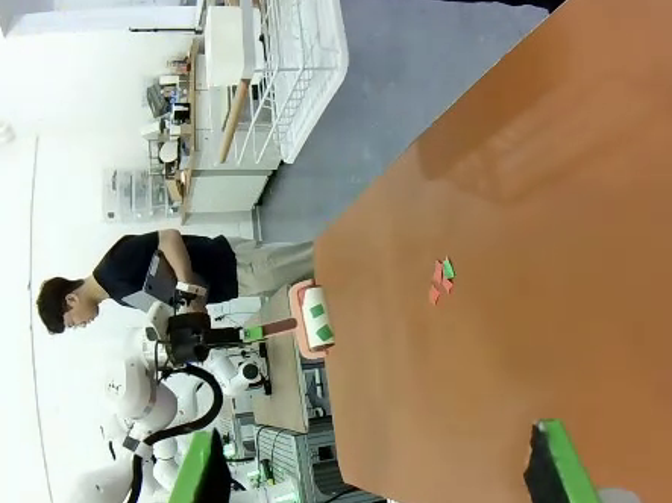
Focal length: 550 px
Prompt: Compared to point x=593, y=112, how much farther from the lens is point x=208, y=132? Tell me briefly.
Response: The depth of point x=208, y=132 exceeds that of point x=593, y=112 by 3.286 metres.

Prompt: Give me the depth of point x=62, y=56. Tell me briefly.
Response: The z-distance from the camera to point x=62, y=56 is 3.151 metres.

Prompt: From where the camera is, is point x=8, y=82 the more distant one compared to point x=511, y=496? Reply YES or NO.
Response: YES

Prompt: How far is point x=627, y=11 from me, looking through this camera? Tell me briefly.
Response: The range from the camera to point x=627, y=11 is 0.439 metres.

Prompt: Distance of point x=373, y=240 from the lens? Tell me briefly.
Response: Point x=373, y=240 has a depth from the camera of 1.042 metres.

